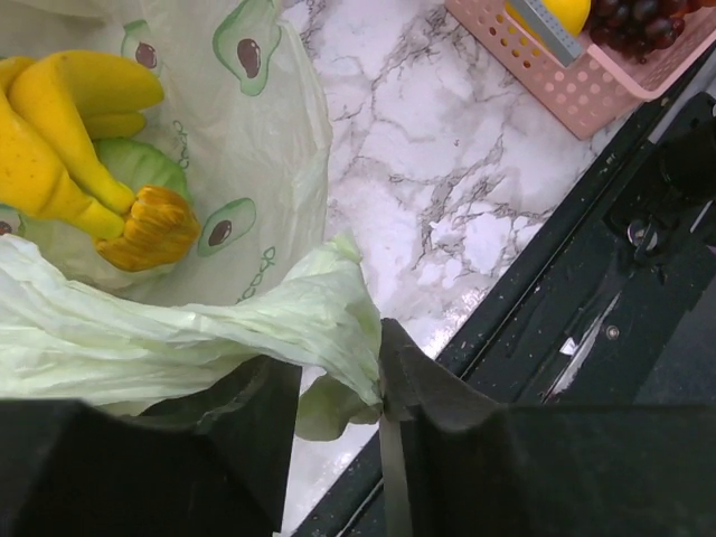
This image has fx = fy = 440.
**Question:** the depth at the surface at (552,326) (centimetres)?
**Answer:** 37 centimetres.

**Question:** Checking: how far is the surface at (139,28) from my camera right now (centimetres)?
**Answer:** 34 centimetres.

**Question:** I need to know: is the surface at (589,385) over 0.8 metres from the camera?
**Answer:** No.

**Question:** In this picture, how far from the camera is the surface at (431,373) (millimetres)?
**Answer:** 94 millimetres.

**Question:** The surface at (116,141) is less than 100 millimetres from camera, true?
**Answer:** No.

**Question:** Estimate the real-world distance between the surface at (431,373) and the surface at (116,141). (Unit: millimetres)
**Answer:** 273 millimetres.

